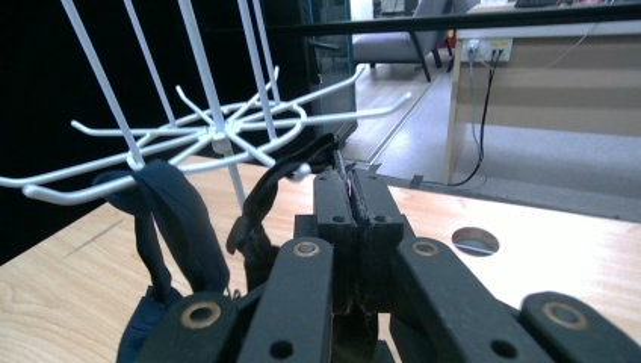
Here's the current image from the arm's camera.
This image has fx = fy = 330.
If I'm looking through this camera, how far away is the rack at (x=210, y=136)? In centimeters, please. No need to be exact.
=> 18 centimeters.
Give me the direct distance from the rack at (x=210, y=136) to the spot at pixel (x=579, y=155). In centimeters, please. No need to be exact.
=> 206 centimeters.
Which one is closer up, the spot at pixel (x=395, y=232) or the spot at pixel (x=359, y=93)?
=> The spot at pixel (x=395, y=232).
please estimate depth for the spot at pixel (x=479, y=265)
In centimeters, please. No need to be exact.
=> 34 centimeters.
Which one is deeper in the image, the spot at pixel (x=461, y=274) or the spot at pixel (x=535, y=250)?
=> The spot at pixel (x=535, y=250).
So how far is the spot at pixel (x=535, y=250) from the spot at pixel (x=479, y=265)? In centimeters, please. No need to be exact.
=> 7 centimeters.
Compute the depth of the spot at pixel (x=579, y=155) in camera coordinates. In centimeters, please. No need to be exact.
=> 169 centimeters.
